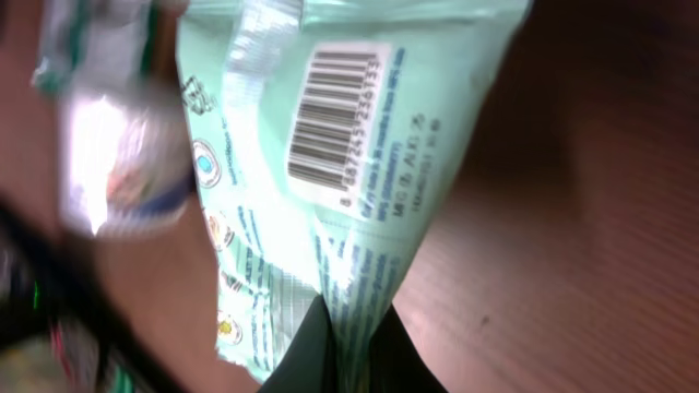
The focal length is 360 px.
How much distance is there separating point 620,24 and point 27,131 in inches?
20.21

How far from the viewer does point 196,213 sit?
0.27 metres

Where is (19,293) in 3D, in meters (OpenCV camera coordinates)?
(-0.367, 0.110, 0.394)

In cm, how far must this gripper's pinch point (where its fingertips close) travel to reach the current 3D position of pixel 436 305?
11.1

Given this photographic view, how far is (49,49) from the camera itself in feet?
1.00

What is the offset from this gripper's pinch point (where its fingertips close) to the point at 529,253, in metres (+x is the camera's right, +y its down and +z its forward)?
(0.085, -0.007, 0.070)

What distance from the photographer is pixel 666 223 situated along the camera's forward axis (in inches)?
5.45

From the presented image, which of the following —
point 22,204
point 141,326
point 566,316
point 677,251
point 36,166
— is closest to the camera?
point 677,251

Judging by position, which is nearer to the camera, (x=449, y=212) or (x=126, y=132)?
(x=449, y=212)

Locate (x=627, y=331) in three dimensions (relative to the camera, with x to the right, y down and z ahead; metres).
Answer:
(0.121, 0.059, 0.151)

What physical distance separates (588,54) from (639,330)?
4.63 inches

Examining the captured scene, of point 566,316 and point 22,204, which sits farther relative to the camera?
point 22,204

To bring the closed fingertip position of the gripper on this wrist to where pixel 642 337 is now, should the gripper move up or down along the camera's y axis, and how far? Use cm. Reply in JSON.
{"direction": "down", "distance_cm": 2.6}

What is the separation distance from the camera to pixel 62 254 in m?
0.39

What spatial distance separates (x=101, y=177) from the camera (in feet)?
0.67

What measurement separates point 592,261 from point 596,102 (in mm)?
68

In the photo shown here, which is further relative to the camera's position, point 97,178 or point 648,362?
point 97,178

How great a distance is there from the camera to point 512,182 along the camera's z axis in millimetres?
162

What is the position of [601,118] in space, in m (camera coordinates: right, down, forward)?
(0.103, -0.031, 0.142)

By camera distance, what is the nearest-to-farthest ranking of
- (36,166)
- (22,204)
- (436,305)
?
(436,305) < (36,166) < (22,204)

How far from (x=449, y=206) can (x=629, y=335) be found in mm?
93

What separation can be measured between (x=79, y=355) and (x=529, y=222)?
1.412ft

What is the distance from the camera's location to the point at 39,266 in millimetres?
406

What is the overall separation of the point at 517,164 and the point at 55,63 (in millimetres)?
369

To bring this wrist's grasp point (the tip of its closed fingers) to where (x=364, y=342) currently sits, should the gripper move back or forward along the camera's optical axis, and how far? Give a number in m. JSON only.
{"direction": "back", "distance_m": 0.021}

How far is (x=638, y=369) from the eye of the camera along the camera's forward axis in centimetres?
15.2

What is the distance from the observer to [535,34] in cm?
14.8
